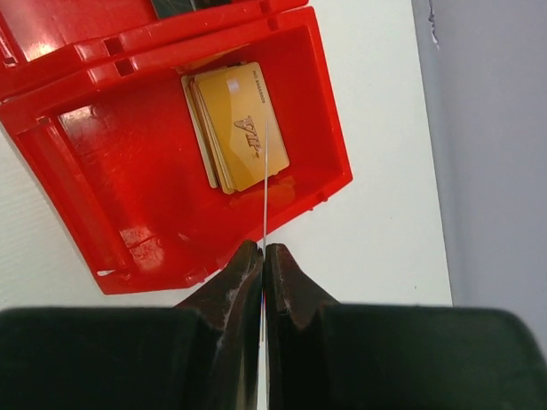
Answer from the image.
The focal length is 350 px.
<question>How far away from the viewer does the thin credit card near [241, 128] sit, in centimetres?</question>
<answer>25.9 cm</answer>
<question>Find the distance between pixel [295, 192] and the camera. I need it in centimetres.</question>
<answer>24.5 cm</answer>
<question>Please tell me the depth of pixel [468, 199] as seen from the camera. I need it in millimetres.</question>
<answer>467 mm</answer>
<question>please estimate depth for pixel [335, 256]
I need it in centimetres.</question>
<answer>36.7 cm</answer>
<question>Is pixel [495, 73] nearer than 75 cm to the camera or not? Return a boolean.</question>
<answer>True</answer>
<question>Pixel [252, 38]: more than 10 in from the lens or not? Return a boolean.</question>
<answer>False</answer>
